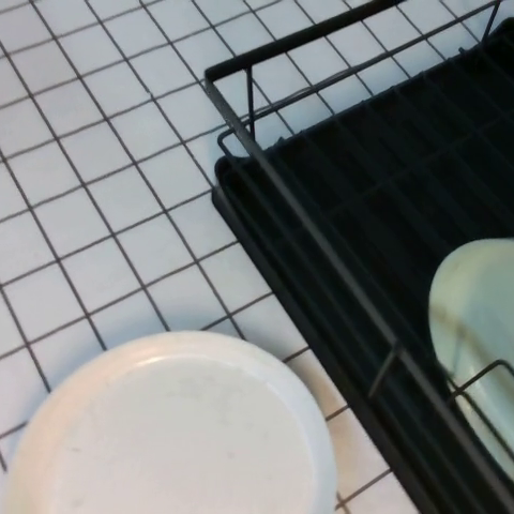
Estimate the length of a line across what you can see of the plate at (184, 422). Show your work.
Real span ≈ 16.6 cm
Edge pixels: (30, 422), (324, 422)
Apparent span = 324 - 30 = 294 px
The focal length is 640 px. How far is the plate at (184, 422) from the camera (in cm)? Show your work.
Distance from the camera = focal length × real span / apparent span = 640 × 16.6 / 294 = 36.1 cm
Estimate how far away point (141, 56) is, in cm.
51.3
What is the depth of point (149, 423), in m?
0.378
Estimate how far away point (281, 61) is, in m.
0.524
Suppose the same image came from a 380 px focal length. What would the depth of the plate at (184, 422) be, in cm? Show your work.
Distance from the camera = focal length × real span / apparent span = 380 × 16.6 / 294 = 21.5 cm
